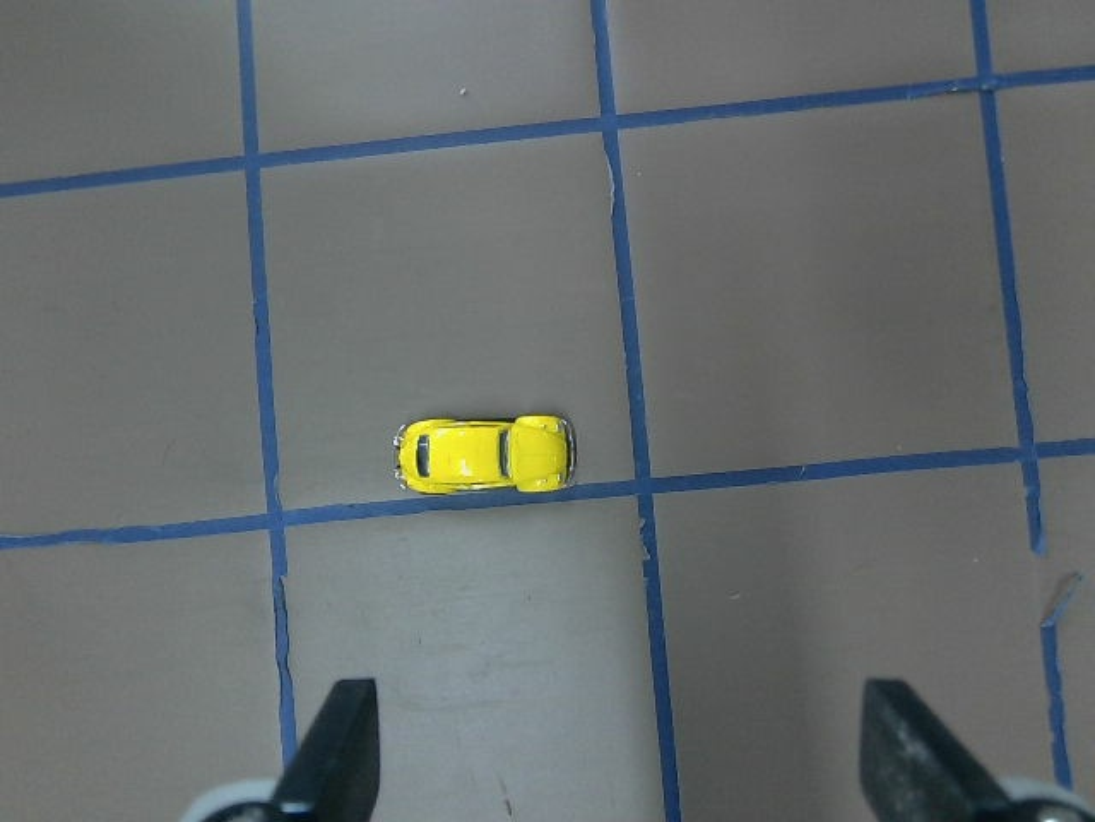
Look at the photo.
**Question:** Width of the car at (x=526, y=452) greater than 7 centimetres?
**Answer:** no

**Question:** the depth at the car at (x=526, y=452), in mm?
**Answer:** approximately 481 millimetres

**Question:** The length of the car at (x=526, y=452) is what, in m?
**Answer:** approximately 0.111 metres

